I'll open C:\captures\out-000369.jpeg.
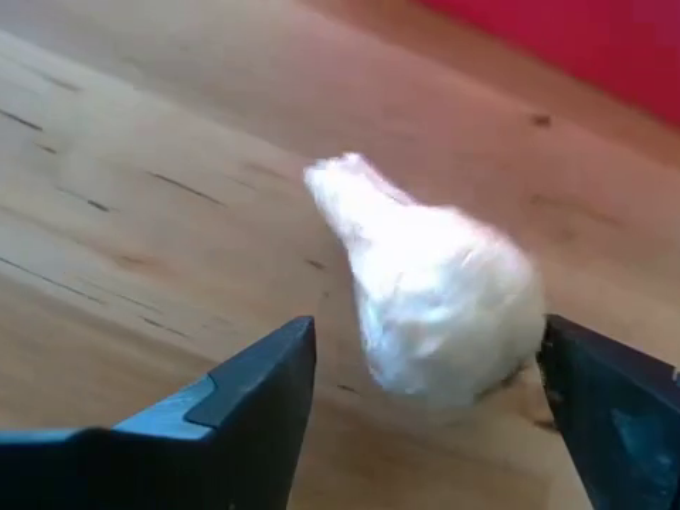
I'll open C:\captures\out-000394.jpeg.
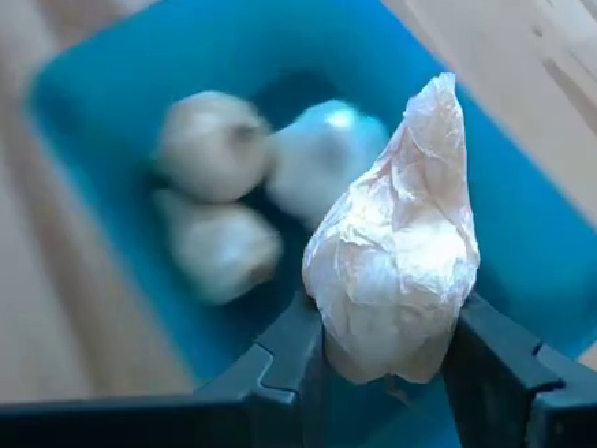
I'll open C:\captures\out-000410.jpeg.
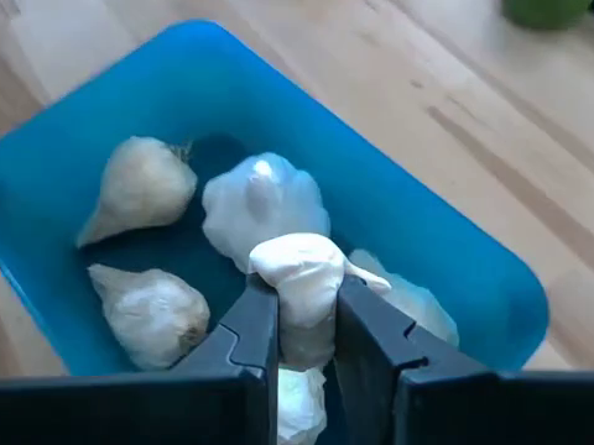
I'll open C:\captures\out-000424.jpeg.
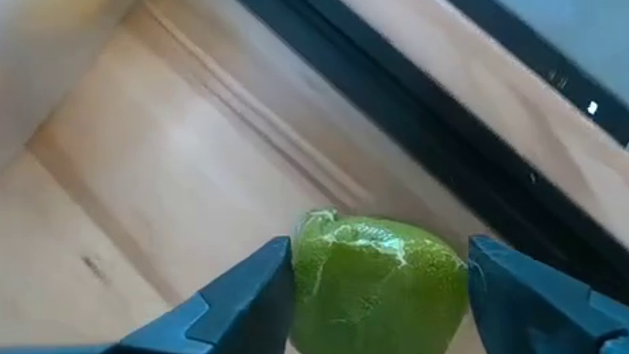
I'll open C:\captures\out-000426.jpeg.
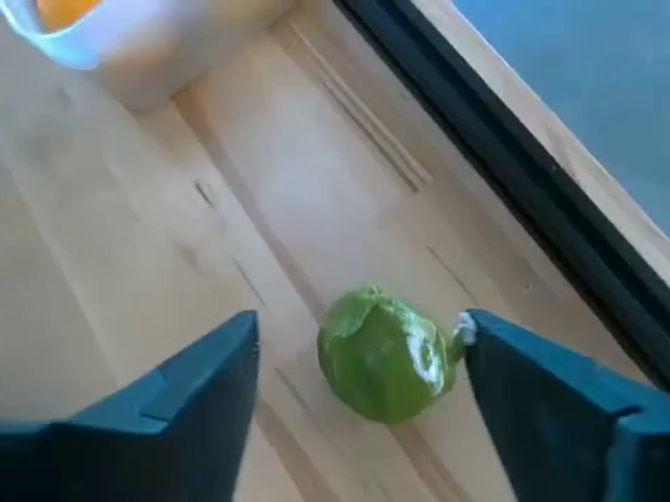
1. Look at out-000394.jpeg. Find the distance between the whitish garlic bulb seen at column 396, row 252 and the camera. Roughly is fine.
The camera is 3 inches from the whitish garlic bulb seen at column 396, row 252.
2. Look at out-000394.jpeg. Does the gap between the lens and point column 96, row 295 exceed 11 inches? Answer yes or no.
No
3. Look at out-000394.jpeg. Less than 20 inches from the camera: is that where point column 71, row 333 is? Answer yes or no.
Yes
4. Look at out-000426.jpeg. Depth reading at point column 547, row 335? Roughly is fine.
The camera is 7 inches from point column 547, row 335.
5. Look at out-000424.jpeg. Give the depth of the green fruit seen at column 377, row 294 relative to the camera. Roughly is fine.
Estimated at 4 inches.
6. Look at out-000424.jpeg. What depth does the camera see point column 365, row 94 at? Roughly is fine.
5 inches.
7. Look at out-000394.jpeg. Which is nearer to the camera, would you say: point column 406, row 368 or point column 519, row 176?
Should be point column 406, row 368.
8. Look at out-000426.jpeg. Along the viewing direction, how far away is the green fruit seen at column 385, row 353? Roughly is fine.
Looks like 6 inches.
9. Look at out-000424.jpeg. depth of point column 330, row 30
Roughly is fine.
That's 5 inches.
